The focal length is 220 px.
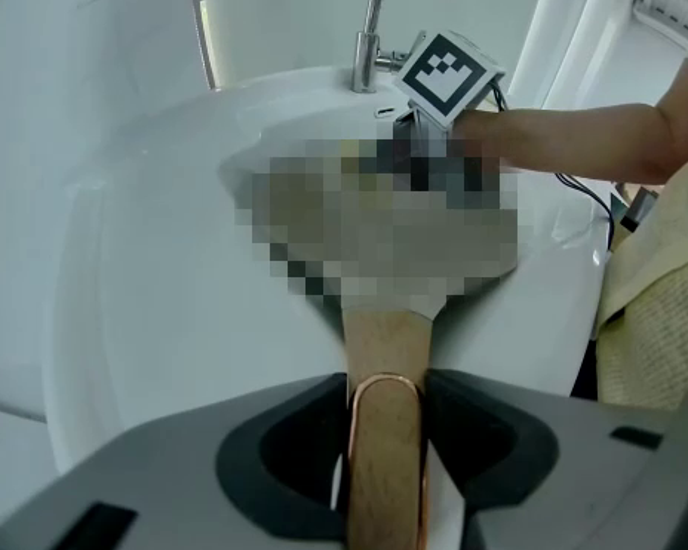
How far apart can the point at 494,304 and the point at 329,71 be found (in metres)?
0.442

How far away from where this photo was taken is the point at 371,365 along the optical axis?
0.338 feet

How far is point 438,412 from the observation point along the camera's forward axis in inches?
3.07

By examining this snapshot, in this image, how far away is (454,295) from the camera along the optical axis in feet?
0.479

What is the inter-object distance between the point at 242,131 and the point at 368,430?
1.165ft

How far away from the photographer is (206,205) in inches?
7.96

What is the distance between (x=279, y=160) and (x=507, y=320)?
11.80 inches

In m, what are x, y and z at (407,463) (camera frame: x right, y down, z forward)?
(0.021, 0.073, 0.070)

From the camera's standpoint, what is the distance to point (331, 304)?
14.2 cm

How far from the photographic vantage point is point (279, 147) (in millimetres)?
280

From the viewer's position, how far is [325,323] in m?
0.136

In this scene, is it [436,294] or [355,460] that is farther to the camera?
[436,294]

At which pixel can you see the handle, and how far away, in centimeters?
(386, 429), 7.9 centimeters

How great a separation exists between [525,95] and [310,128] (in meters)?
0.916

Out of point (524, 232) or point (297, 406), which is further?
point (524, 232)

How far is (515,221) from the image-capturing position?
0.680 feet

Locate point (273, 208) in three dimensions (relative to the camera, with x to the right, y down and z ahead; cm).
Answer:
(-6.6, -6.1, 20.2)

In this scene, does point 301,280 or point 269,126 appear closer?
point 301,280
